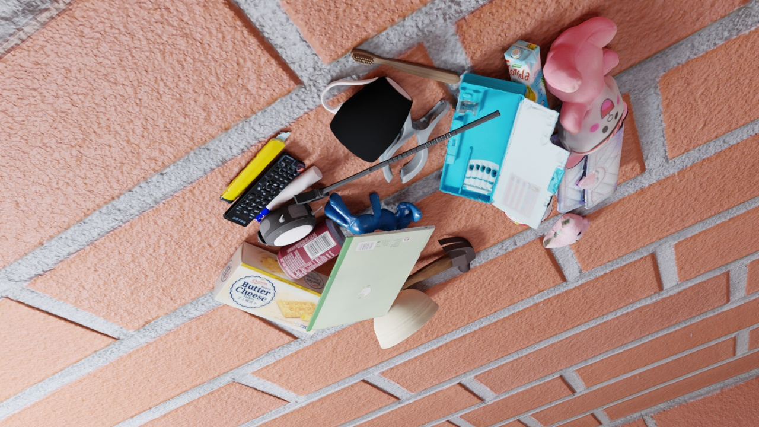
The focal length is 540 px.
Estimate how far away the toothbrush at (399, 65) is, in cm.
73.9
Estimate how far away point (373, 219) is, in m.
0.894
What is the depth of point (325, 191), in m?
0.789
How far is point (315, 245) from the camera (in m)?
0.914
